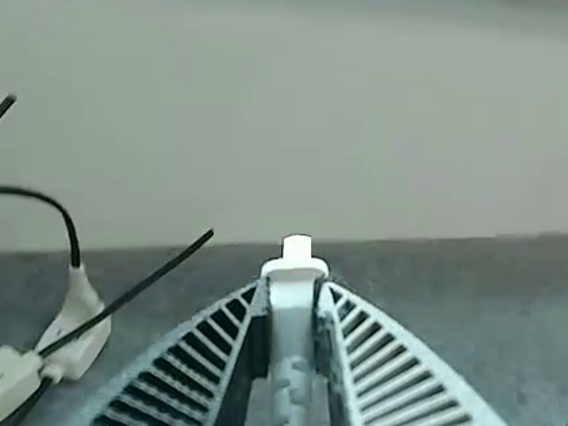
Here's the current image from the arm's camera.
**Question:** Need to know how much deeper the spot at <337, 121> is than the white plug at <296, 257>.
**Answer:** 34.7cm

**Question:** Need to know how much deeper the spot at <567, 31> is than the spot at <230, 14>.
**Answer:** 9.4cm

**Question:** whether the spot at <16, 122> is farther from the viewer than the spot at <375, 281>
(yes/no)
**Answer:** no

**Question:** Please estimate how far the white plug at <296, 257> lies from the spot at <230, 14>.
**Answer:** 31.7cm

**Question:** Please tell me the depth of the spot at <115, 184> as seen from the camera.
**Answer:** 45.7cm

